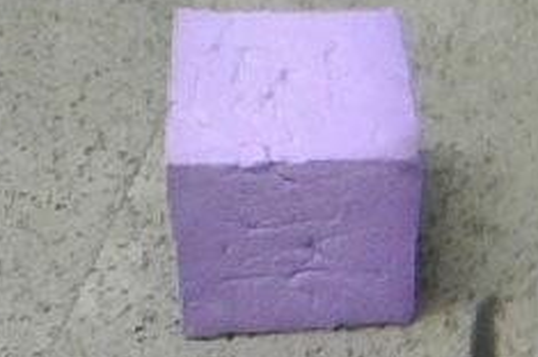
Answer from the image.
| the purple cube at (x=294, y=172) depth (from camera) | 25.6 centimeters |
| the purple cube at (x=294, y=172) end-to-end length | 8.1 centimeters |
